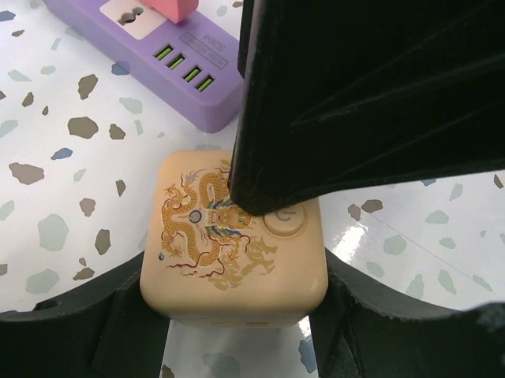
After the wrist spins the camera 180 degrees about its viewing axis, where does the pink plug @ (174, 12) appear, right or left?
right

Would a depth camera at this viewpoint give the beige cube plug @ (223, 267) a lesser depth reading than the pink plug @ (174, 12)?
yes

